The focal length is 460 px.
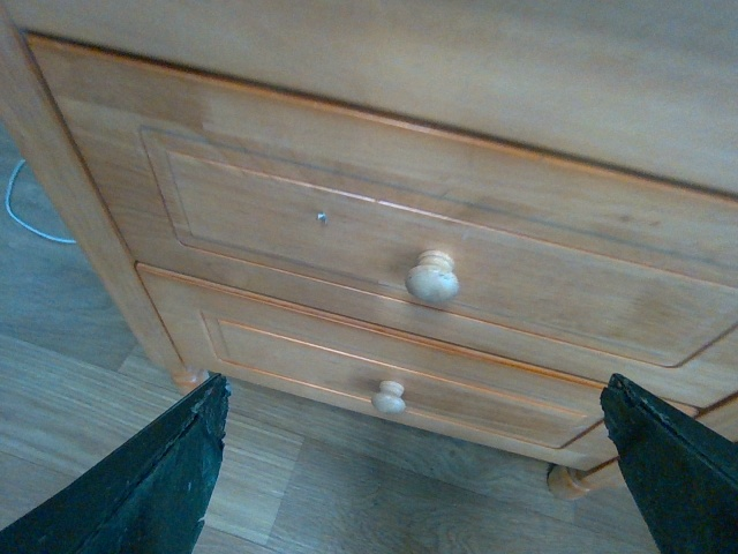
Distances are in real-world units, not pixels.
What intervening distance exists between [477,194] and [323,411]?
0.398 metres

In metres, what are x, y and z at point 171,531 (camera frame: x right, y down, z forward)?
(-0.033, 0.041, 0.076)

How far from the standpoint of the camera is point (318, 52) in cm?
15.7

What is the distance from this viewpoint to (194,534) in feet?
0.275

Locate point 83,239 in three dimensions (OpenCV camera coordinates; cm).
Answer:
(-17.7, -2.7, 28.1)

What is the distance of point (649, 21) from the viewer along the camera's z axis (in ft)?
0.417

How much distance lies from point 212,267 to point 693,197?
241mm

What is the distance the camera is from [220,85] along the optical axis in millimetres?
176

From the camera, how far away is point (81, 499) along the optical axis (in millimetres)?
62

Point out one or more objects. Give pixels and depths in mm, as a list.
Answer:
- shut drawer (345, 230): 223 mm

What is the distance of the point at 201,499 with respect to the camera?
86 mm

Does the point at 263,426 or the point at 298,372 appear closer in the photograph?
the point at 298,372

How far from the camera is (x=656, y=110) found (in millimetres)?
146

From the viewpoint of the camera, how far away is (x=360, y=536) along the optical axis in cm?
45.8

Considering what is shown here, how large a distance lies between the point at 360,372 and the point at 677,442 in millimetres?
277

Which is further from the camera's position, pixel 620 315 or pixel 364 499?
pixel 364 499

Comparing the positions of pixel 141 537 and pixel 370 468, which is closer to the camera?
pixel 141 537

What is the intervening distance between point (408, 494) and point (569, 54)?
1.487 ft
